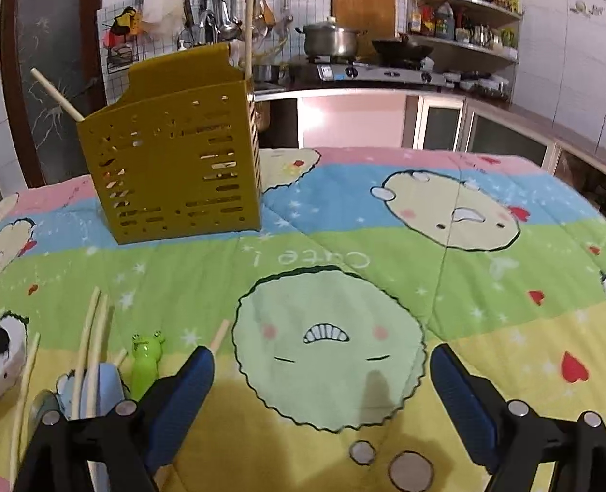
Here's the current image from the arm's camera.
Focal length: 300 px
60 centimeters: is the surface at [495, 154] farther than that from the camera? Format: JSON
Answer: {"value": true}
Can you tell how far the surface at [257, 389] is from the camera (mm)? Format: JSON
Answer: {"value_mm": 142}
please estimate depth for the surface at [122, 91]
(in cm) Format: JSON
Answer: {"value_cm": 114.7}
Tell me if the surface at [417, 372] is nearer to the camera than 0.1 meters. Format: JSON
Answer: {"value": false}
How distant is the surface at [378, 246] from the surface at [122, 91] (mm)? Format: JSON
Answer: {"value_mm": 1549}
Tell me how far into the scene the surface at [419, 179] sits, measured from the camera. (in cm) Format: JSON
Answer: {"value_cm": 31.4}
